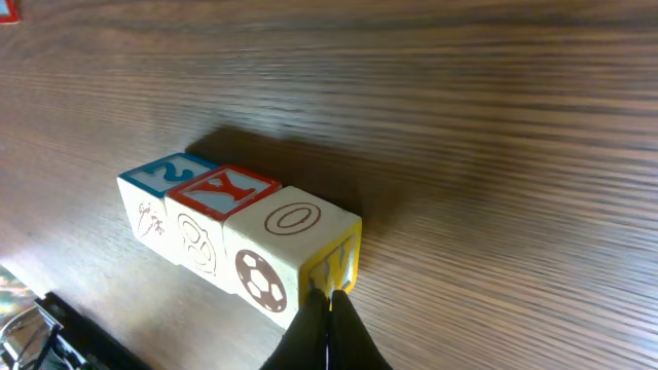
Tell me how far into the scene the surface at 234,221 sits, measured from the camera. Approximately 100 mm.
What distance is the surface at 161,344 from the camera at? Approximately 280 mm.
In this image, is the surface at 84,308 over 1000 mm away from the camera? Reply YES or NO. NO.
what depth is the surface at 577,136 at Approximately 68 mm.
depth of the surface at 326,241 Approximately 93 mm.
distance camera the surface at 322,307 Approximately 80 mm.
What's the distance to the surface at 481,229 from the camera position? Approximately 87 mm.
